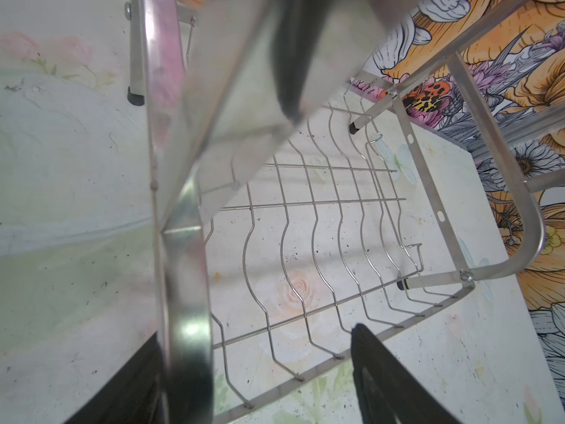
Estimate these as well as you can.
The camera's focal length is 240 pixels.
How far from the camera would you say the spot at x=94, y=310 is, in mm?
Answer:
I'd say 158 mm.
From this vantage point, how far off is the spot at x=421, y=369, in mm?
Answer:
Maybe 312 mm.
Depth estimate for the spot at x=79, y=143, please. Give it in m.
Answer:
0.180 m from the camera.
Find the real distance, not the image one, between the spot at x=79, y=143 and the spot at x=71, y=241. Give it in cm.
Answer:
The distance is about 7.5 cm.
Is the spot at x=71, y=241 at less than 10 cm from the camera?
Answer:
no
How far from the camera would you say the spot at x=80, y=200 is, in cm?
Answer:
Roughly 17.1 cm.
